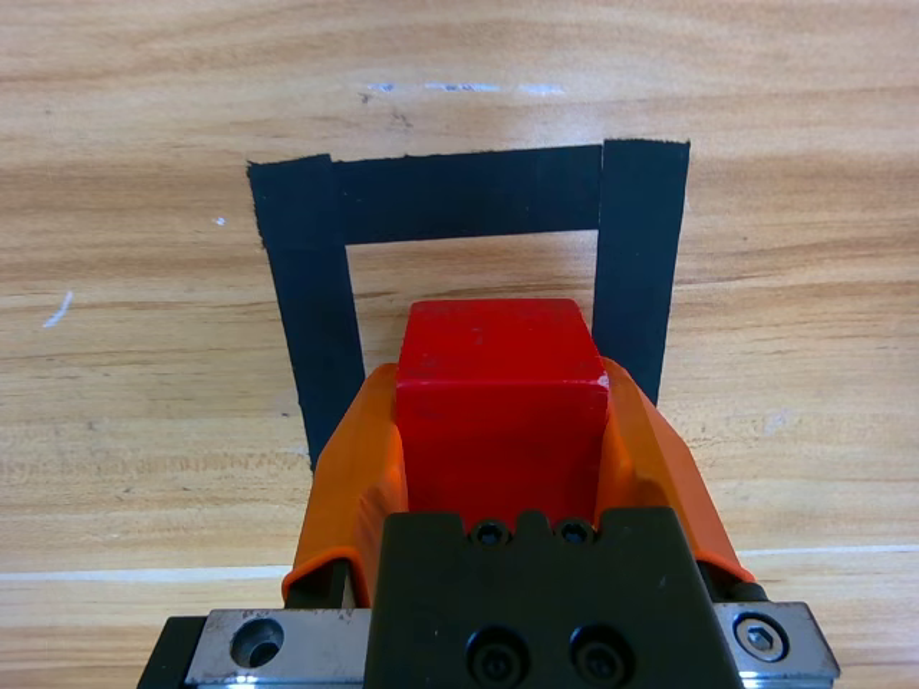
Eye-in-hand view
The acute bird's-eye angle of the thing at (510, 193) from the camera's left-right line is 4 degrees.
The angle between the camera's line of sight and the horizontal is 64 degrees.
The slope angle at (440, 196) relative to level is 0 degrees.
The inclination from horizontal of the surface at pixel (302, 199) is 0 degrees.
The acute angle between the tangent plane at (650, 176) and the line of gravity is 90 degrees.
